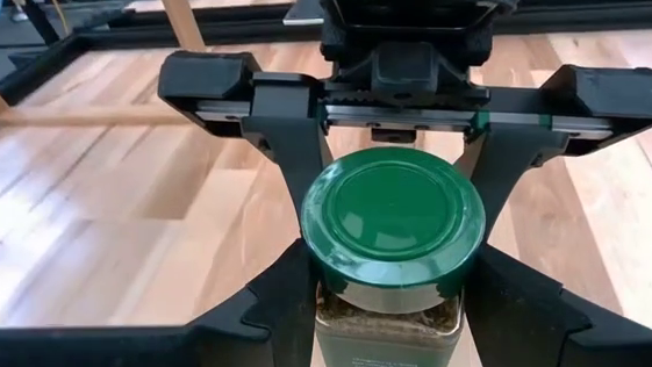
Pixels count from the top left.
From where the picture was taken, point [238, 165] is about 31cm away.
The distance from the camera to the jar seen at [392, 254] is 8cm.
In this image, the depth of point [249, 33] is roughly 47cm.
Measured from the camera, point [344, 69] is 15cm away.
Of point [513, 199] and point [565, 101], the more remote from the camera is point [513, 199].
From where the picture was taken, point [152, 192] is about 30cm away.
